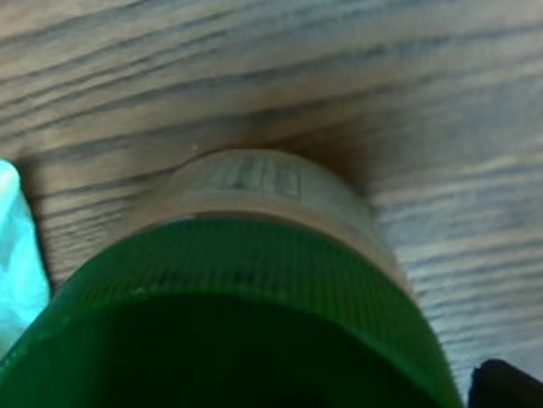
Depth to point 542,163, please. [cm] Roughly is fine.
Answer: Roughly 14 centimeters from the viewpoint.
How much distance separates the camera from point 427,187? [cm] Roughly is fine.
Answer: Point 427,187 sits about 14 centimeters away.
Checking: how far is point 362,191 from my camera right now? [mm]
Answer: Estimated at 140 millimeters.
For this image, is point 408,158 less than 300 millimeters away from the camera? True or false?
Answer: true
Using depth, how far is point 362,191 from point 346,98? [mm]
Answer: It comes to 23 millimeters.
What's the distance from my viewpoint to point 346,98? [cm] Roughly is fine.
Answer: I'd say 14 centimeters.
